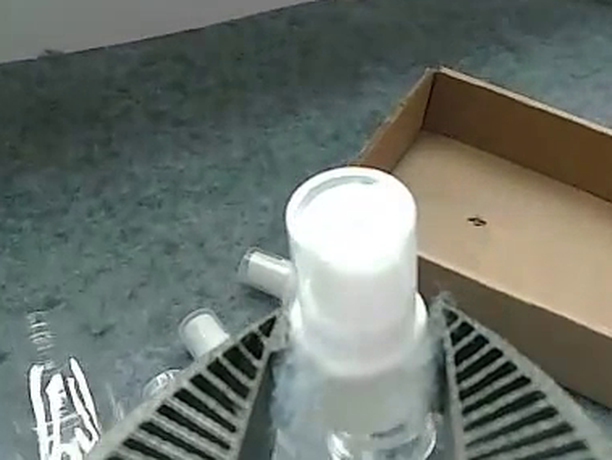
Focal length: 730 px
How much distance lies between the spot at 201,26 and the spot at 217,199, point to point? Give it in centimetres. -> 17.2
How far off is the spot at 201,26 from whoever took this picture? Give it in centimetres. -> 49.7
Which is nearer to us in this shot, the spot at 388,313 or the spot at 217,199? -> spot at 388,313
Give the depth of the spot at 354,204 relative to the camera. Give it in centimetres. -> 10.5
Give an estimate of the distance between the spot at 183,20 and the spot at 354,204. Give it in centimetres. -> 41.6
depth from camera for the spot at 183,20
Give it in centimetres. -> 48.7
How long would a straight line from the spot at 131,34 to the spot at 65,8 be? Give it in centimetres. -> 4.6
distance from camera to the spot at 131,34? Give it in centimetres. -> 47.4
